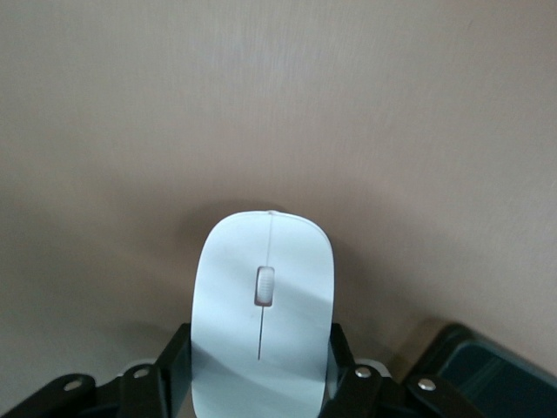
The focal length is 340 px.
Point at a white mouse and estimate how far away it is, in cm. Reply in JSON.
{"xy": [262, 313], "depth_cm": 13.4}
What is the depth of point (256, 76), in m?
0.14
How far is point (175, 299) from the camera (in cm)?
16.1
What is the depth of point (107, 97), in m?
0.14
